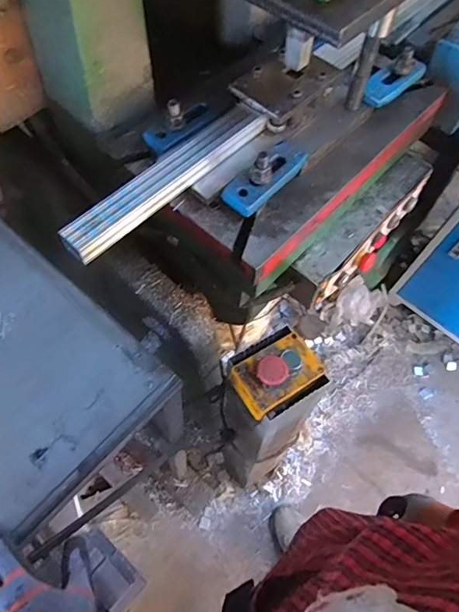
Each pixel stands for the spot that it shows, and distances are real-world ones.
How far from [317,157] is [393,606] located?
1.917 feet

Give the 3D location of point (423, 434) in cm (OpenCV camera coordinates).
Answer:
(57.6, 37.9, 137.1)

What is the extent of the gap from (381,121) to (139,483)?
41.25 inches

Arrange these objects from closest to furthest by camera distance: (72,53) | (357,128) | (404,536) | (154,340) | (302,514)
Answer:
(404,536), (72,53), (357,128), (154,340), (302,514)

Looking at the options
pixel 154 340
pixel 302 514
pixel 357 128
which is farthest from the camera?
pixel 302 514

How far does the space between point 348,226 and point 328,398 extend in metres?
0.752

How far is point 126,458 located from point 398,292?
959 millimetres

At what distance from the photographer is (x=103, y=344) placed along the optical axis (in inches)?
20.49

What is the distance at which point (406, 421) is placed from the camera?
138.2cm

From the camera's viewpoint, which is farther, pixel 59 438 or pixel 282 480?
pixel 282 480

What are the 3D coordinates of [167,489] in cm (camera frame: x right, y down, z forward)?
(-16.4, 48.8, 122.9)

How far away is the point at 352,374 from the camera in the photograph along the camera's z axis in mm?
1420

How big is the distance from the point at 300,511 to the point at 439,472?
425 millimetres

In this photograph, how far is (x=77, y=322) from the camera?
1.729 feet

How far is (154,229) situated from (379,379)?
0.960 metres

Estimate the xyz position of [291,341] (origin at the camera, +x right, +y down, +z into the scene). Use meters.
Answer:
(0.085, 0.047, 0.625)

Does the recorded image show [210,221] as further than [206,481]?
No

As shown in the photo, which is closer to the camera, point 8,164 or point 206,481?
point 8,164

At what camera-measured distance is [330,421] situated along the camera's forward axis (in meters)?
1.355

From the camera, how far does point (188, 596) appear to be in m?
1.165

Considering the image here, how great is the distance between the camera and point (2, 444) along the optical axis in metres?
0.471

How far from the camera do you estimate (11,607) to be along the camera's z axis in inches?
14.14

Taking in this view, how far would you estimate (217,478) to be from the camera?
1258 mm
